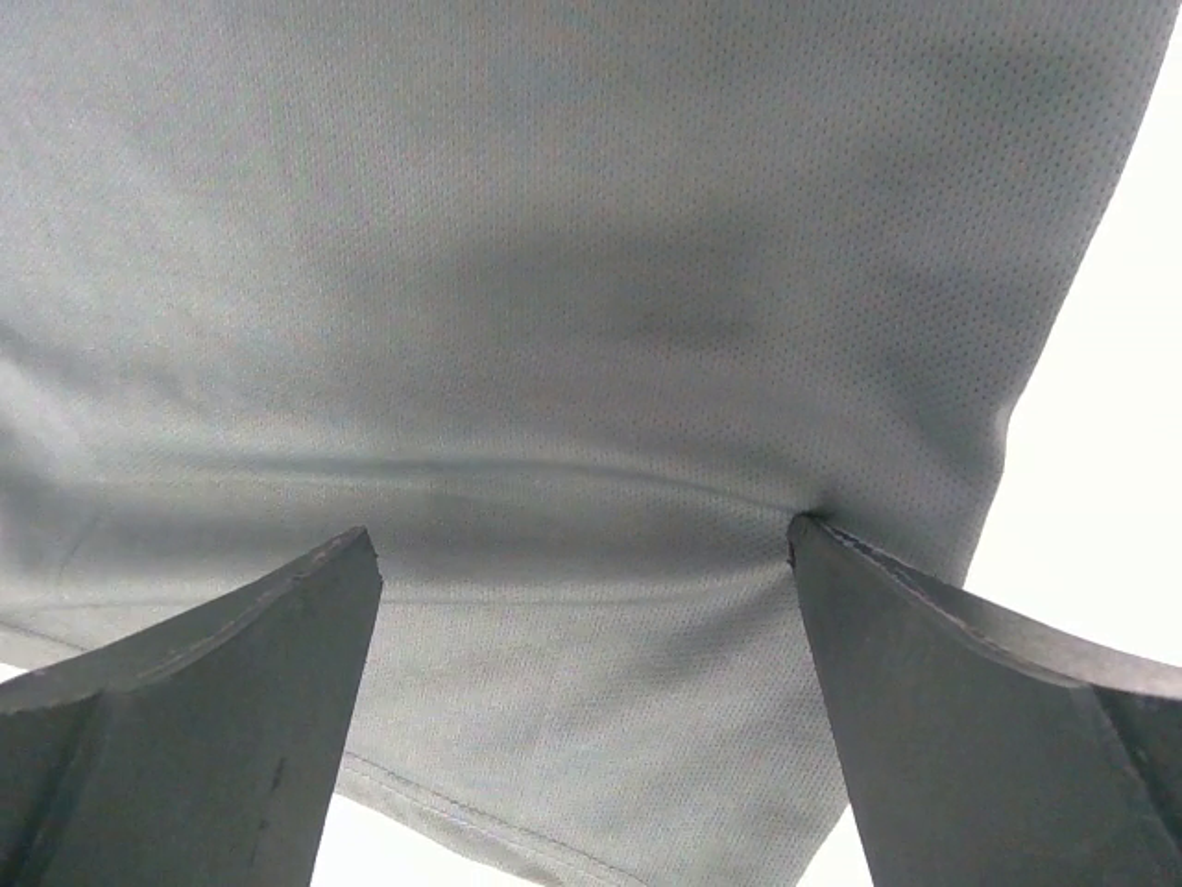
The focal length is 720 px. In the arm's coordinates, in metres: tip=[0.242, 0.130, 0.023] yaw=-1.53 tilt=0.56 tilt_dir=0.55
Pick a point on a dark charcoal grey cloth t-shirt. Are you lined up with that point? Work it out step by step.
Dark charcoal grey cloth t-shirt: pixel (564, 294)
Spot straight below the gripper: (606, 508)
Error right in the picture ≈ -0.009 m
Error up in the picture ≈ 0.046 m
Picture right, in the arm's axes = (cos(yaw), sin(yaw)) = (cos(-1.53), sin(-1.53)) = (0.041, -0.999)
Picture up, in the arm's axes = (-sin(yaw), cos(yaw)) = (0.999, 0.041)
Move = error right × picture right + error up × picture up = -0.009 × (0.041, -0.999) + 0.046 × (0.999, 0.041) = (0.046, 0.011) m
New position = tip + move = (0.242, 0.130) + (0.046, 0.011) = (0.288, 0.141) m
Distance to move = √(0.046² + 0.011²) = 0.047 m
Lined up (within 0.02 m)? 0.047 ≥ 0.02, so no
